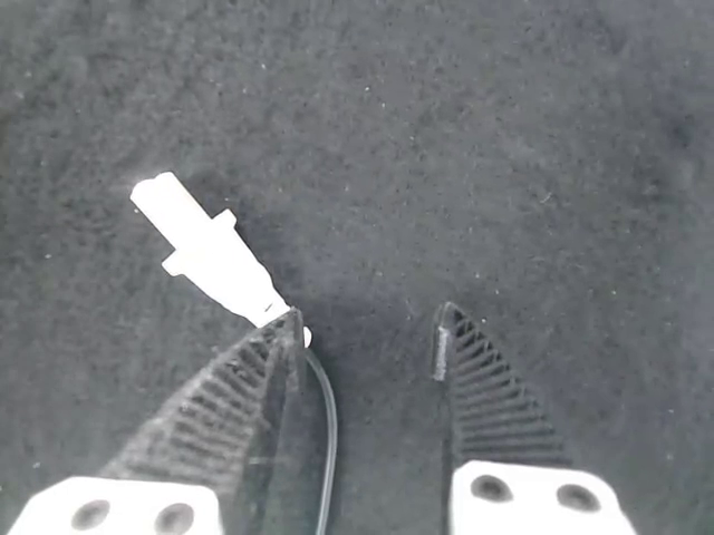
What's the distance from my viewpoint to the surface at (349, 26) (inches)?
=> 5.1 inches
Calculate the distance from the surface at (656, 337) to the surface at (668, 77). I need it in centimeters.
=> 7.1 centimeters
